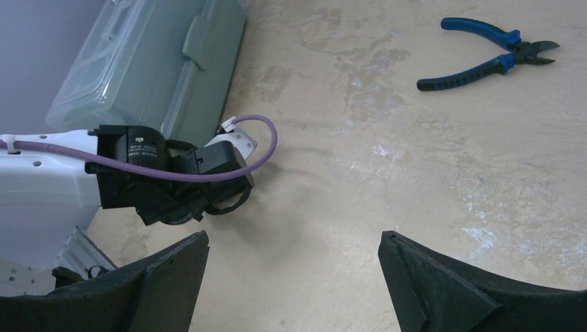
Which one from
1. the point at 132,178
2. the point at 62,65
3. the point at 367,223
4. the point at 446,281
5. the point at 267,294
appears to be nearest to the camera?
the point at 446,281

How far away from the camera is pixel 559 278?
27.4 cm

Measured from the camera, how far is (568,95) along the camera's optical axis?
0.328 meters

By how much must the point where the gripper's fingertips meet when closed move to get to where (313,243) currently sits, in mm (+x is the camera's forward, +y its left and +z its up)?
(263, -22, -65)

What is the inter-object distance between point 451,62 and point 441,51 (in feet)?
0.088

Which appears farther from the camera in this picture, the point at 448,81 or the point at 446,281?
the point at 448,81

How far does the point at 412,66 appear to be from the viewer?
0.441m

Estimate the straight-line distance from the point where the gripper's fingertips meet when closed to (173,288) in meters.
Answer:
0.060

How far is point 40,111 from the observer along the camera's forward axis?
61.7 centimetres

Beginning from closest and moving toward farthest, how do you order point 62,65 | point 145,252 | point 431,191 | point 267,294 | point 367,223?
point 431,191 < point 367,223 < point 267,294 < point 145,252 < point 62,65

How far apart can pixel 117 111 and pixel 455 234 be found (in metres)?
0.485

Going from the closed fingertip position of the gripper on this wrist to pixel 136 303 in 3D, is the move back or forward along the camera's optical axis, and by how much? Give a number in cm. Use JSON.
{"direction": "back", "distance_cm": 6.7}

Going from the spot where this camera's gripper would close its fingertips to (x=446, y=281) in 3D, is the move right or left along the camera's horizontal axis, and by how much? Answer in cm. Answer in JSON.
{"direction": "right", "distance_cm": 4.4}

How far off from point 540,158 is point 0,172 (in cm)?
51.0

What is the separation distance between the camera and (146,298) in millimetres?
85

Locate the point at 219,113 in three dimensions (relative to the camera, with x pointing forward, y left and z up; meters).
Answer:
(0.607, 0.160, 0.114)

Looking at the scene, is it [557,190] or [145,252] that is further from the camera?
[145,252]

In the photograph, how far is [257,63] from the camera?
634mm

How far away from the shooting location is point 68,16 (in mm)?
618

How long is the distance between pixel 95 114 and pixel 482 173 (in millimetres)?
534

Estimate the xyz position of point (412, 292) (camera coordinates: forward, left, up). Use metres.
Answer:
(0.107, -0.041, -0.044)

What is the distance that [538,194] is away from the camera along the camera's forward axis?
1.005ft

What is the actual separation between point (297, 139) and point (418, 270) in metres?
0.404

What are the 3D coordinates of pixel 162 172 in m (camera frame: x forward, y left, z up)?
(0.292, 0.133, -0.003)

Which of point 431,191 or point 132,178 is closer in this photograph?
point 132,178

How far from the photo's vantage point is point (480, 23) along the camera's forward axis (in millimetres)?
399

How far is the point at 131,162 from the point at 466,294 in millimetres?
295
